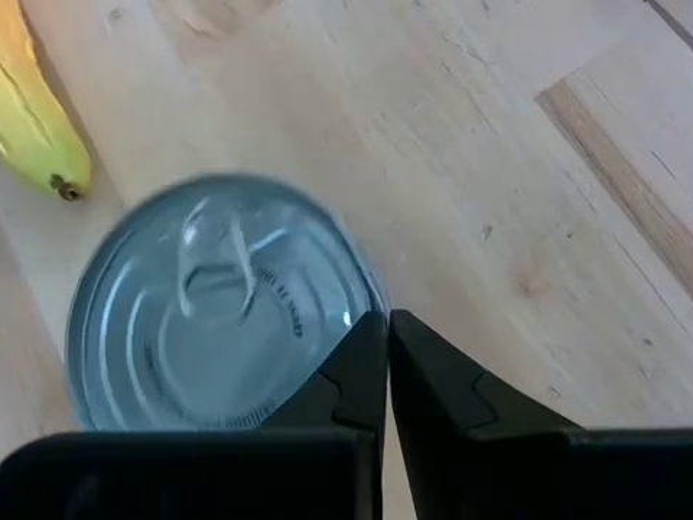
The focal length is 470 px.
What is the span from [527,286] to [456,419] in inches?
3.30

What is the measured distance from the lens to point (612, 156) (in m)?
0.134

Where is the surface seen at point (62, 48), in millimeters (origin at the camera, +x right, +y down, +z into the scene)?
(-108, -81, 178)

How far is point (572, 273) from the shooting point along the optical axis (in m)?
0.132

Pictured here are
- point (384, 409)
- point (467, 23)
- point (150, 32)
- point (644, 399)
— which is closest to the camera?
point (384, 409)

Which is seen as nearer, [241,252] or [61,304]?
[241,252]

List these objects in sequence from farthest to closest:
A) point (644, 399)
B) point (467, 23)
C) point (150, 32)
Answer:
point (150, 32) → point (467, 23) → point (644, 399)

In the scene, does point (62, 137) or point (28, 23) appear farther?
point (28, 23)

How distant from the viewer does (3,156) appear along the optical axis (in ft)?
0.486

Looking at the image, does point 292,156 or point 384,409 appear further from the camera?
point 292,156

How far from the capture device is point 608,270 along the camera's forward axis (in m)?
0.130

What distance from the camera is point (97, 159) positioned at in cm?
16.9

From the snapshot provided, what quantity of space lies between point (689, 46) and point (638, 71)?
0.015 meters

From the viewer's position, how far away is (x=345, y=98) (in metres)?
0.152

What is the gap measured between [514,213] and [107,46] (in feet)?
0.517

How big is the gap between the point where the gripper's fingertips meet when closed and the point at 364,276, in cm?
2.8

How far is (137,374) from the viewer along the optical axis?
138mm

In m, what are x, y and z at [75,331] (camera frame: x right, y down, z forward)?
(-0.080, 0.021, 0.139)

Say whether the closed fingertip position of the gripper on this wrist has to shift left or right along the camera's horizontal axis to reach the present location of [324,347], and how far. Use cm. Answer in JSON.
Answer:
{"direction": "left", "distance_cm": 1.8}

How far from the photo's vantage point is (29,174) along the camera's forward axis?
0.150 metres

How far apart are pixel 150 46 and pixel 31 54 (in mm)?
43

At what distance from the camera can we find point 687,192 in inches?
5.05

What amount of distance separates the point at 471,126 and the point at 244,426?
11.1cm

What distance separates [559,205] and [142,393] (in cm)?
13.3

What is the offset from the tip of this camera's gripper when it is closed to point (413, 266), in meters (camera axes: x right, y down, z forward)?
(0.008, -0.016, 0.032)

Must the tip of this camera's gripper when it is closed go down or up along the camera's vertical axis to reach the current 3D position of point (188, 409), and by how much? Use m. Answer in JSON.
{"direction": "down", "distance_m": 0.025}

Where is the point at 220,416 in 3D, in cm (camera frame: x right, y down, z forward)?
(-3.6, 4.4, 13.4)
